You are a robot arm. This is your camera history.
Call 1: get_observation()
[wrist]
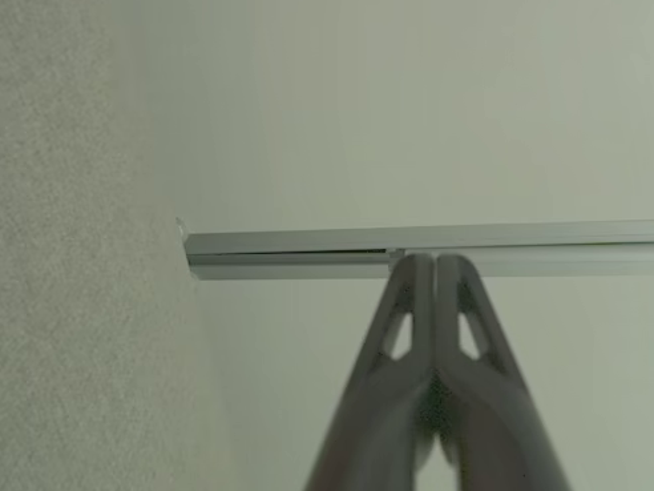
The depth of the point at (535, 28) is 61.5 cm.
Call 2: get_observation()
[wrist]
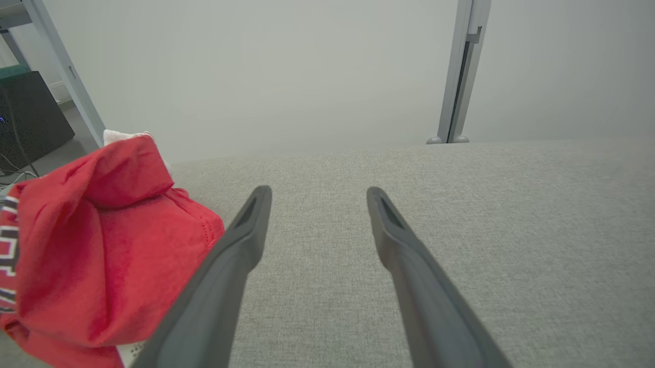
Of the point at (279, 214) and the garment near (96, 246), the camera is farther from the point at (279, 214).
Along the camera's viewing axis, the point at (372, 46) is 57.3 cm out.
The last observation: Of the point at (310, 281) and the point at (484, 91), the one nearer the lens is the point at (310, 281).
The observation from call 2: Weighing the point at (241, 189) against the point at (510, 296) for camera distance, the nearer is the point at (510, 296).
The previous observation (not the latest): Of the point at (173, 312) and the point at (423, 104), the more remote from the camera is the point at (423, 104).
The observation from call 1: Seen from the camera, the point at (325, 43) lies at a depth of 65.4 cm.
